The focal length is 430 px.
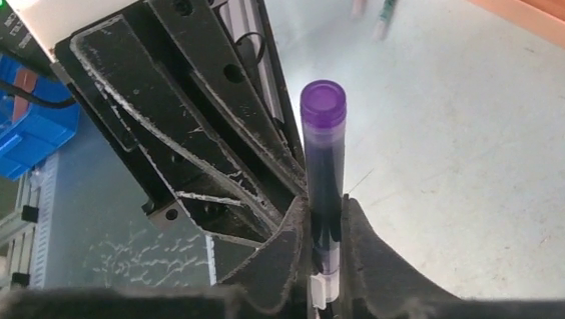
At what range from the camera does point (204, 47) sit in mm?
177

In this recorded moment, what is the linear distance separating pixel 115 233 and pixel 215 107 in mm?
543

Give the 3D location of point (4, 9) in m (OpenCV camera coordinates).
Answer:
(-0.129, -0.070, 0.216)

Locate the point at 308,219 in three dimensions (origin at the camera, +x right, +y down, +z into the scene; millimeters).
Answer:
(7, 17, 119)

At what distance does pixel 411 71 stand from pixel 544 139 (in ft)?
0.519

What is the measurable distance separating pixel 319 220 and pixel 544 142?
31.4cm

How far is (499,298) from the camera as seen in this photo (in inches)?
13.54

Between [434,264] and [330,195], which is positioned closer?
[330,195]

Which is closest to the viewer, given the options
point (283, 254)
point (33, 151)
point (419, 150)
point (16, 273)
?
point (283, 254)

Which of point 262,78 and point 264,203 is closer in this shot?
point 264,203

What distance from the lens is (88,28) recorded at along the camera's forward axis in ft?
0.593

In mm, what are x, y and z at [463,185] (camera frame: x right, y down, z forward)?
(166, 24, 379)

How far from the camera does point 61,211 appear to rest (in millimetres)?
769

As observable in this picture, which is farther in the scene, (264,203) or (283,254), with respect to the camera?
(264,203)

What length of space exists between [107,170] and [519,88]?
2.029ft

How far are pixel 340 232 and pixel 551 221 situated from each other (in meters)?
0.300

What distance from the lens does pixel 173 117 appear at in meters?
0.170

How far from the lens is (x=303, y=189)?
16.1 cm

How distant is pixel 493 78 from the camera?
0.397 m

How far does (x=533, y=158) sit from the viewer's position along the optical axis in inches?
13.79

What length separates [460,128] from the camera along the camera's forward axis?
0.400 m

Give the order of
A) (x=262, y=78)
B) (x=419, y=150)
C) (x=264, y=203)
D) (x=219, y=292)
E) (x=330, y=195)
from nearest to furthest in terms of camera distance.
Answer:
(x=219, y=292) < (x=330, y=195) < (x=264, y=203) < (x=419, y=150) < (x=262, y=78)

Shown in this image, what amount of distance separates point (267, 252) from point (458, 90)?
378mm
